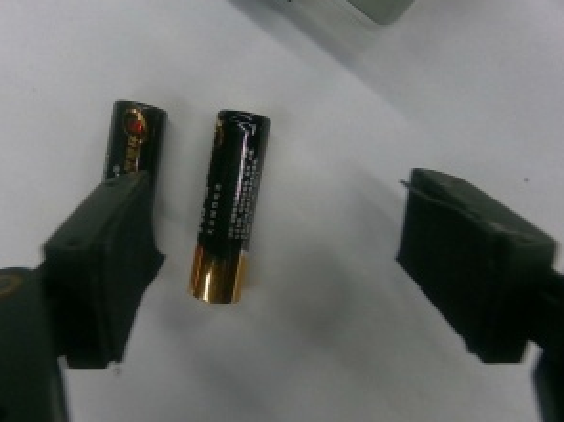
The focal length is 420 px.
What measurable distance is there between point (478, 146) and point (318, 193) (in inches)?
1.79

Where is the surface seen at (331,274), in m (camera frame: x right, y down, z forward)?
(0.014, 0.018, 0.118)

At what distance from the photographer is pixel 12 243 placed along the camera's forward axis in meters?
0.11

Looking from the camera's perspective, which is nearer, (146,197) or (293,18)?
(146,197)

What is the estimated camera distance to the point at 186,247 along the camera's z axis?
11.5 centimetres

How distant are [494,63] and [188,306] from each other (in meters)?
0.11

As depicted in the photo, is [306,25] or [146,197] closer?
[146,197]

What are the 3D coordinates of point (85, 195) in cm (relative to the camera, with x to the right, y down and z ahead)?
(-5.5, -0.4, 11.2)

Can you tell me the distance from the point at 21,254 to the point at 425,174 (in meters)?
0.11

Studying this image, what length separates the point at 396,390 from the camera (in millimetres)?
121

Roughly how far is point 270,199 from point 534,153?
0.07 m

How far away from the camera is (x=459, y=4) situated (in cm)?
11.4

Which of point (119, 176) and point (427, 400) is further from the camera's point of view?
point (427, 400)

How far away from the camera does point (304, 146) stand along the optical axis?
0.376 ft

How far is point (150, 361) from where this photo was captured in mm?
117

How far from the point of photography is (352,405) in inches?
4.77

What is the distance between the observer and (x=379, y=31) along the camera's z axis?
114 mm

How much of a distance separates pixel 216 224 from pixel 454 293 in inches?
2.18

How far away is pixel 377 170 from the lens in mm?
116

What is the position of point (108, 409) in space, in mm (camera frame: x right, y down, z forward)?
(-51, 58, 117)

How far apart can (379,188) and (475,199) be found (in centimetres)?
3.4
